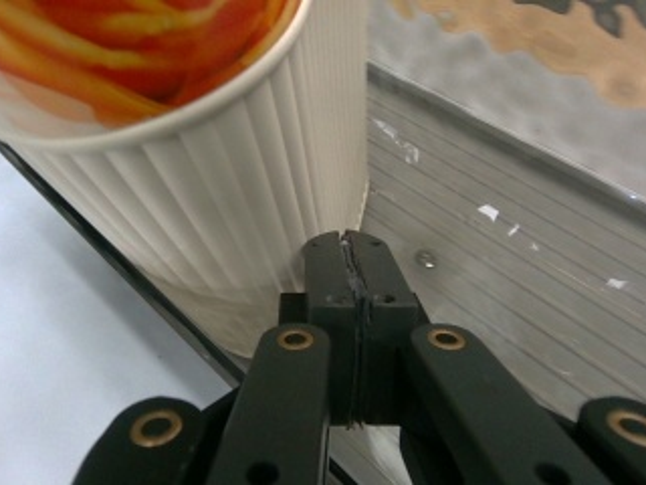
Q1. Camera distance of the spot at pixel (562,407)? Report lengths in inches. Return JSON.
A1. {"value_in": 5.6}

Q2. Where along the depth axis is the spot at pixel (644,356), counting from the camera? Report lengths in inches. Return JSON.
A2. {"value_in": 5.8}

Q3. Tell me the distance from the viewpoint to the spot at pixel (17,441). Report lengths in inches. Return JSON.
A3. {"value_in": 5.9}

